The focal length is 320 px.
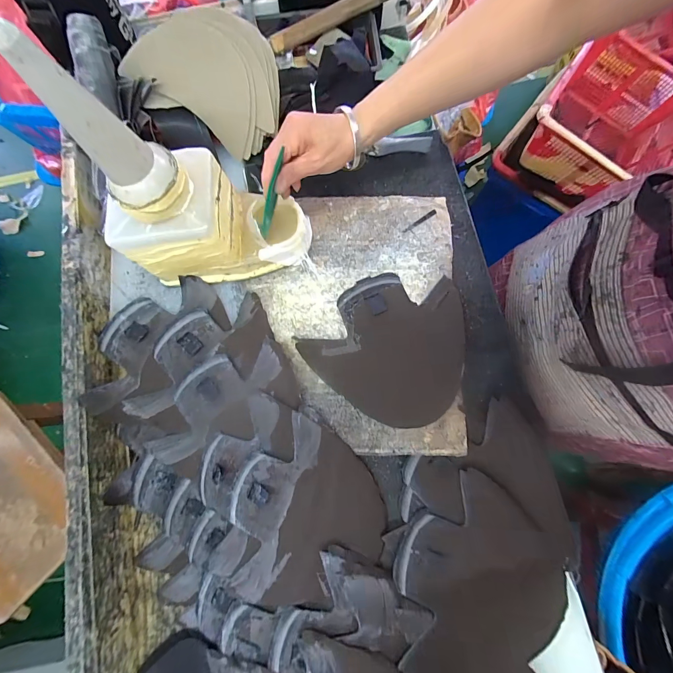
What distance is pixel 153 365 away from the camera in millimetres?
411

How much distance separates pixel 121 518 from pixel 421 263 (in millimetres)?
506

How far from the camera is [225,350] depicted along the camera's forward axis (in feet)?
1.330

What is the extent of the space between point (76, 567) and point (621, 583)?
79.0 cm

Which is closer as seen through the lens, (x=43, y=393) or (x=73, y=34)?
(x=73, y=34)

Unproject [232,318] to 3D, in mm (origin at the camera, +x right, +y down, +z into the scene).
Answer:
(-141, -25, 423)

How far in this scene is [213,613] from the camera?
37.5 centimetres

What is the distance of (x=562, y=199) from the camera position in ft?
2.475

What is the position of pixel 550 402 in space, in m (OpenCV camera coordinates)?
(0.292, 0.091, 0.448)

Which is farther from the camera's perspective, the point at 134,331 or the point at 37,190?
the point at 37,190

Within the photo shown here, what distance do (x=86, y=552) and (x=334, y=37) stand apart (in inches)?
30.23

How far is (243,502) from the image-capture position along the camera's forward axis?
1.202 feet

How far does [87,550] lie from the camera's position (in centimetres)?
33.7

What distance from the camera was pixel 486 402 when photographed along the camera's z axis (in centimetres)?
40.1

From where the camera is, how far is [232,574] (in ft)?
1.188

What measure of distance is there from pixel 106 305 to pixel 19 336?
1.301 m

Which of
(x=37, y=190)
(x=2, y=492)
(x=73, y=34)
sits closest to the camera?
(x=73, y=34)

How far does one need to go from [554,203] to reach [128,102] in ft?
2.852

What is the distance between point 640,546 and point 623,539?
25 mm

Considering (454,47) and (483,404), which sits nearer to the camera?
(454,47)

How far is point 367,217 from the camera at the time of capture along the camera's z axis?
0.442 m

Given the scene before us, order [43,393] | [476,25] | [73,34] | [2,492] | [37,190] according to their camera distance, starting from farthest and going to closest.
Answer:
1. [37,190]
2. [43,393]
3. [2,492]
4. [73,34]
5. [476,25]

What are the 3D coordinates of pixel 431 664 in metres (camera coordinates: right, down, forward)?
(0.101, 0.353, 0.352)
